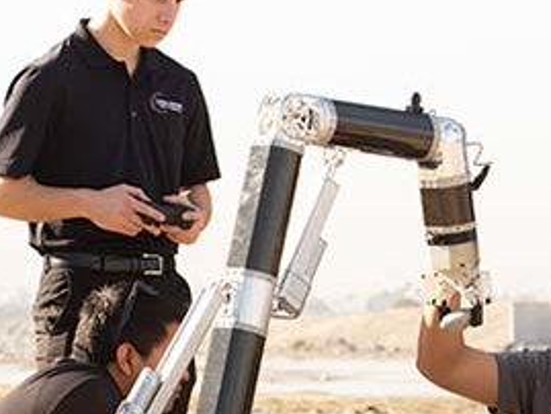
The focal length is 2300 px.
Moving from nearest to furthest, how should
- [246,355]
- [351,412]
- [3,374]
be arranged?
[246,355] < [351,412] < [3,374]

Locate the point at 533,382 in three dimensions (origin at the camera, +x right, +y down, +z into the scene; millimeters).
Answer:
(673, 456, 5991)

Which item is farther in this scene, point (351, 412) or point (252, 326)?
point (351, 412)

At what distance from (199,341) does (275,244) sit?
0.28 metres

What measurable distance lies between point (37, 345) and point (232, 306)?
2.89 feet

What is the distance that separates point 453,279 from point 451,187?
0.79ft

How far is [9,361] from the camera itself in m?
40.5

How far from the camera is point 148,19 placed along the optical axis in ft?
18.9

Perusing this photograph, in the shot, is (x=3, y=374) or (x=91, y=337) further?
(x=3, y=374)

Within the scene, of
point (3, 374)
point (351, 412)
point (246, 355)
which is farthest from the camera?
point (3, 374)

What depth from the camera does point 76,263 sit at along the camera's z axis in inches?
228

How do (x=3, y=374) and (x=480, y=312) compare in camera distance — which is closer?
(x=480, y=312)

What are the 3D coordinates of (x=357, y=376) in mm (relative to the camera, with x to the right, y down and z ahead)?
(1187, 2446, 33296)

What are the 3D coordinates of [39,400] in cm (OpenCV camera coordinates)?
(-55, 45, 541)

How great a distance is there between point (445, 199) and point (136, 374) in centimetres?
85

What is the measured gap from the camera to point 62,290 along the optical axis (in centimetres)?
579

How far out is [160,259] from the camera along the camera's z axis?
5880 mm

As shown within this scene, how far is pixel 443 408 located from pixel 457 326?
19592 millimetres

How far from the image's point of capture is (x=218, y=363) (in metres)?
5.15

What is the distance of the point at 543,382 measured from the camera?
235 inches

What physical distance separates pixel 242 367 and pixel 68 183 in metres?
0.96

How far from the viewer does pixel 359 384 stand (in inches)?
1206

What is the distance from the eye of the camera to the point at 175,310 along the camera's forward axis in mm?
5593
